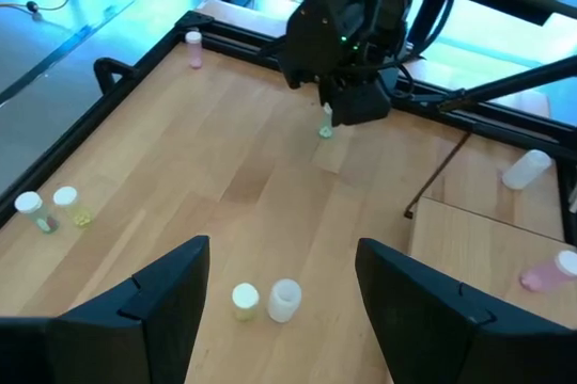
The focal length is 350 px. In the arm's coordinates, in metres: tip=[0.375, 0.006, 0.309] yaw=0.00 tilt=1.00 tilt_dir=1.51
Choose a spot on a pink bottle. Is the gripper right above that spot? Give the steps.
Pink bottle: at (564, 268)
Where the gripper would land: below the image
Gap right in the image ≈ 0.326 m
Gap up in the image ≈ 0.099 m
Image right, in the arm's axes = (cos(yaw), sin(yaw)) = (cos(0.00), sin(0.00)) = (1.000, 0.000)
Image up, in the arm's axes = (-sin(yaw), cos(yaw)) = (0.000, 1.000)
Move = gap right × image right + gap up × image up = 0.326 × (1.000, 0.000) + 0.099 × (0.000, 1.000) = (0.326, 0.099) m
Goal = tip + move = (0.375, 0.006) + (0.326, 0.099) = (0.701, 0.105) m
Length of the move = √(0.326² + 0.099²) = 0.341 m
Lined up (within 0.02 m)? 0.341 ≥ 0.02, so no
